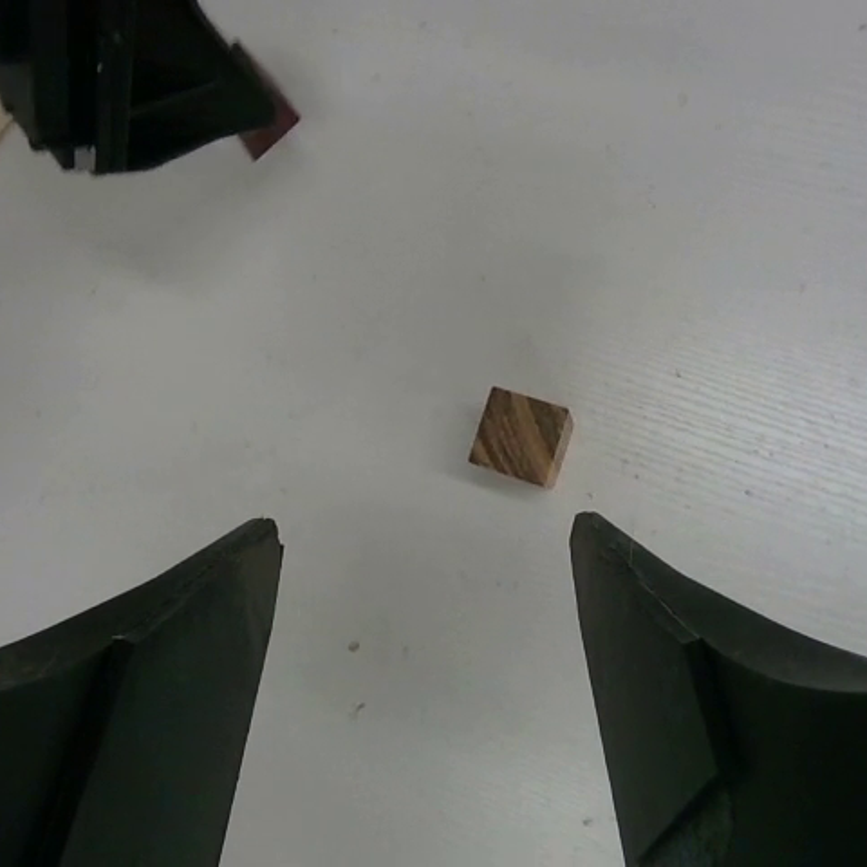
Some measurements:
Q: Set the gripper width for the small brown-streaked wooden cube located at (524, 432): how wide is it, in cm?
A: 3.1
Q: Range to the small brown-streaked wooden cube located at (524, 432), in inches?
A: 10.0
